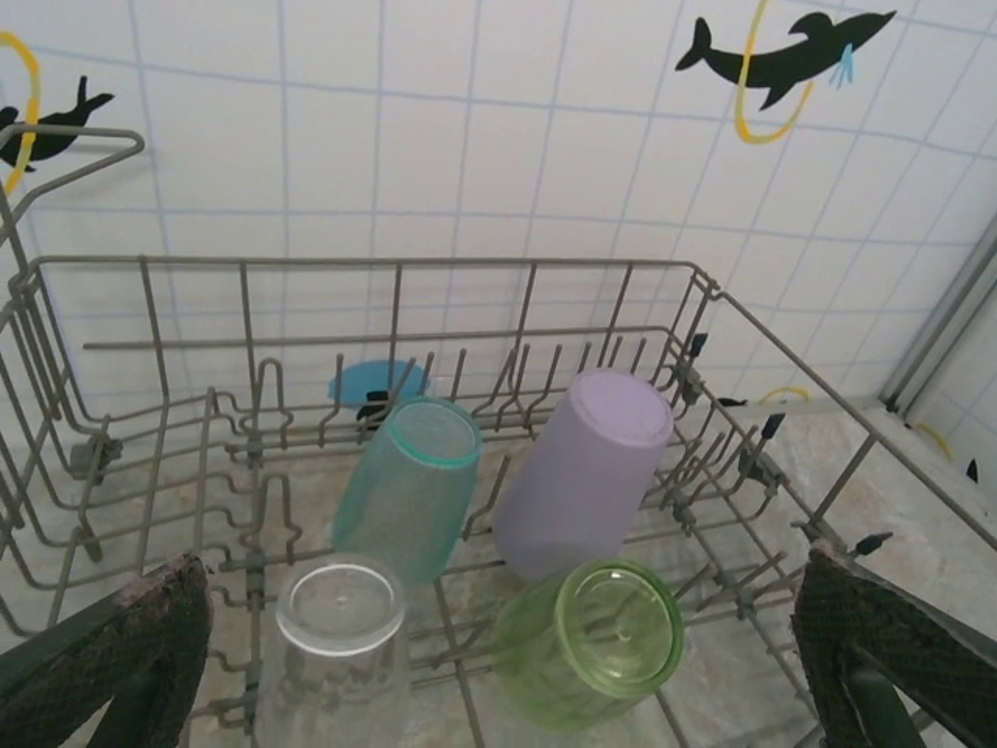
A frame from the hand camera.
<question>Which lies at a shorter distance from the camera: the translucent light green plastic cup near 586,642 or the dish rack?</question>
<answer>the translucent light green plastic cup</answer>
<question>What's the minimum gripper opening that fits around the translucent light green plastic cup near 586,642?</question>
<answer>about 68 millimetres</answer>
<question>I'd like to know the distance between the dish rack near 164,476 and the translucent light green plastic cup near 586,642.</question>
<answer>about 346 millimetres</answer>
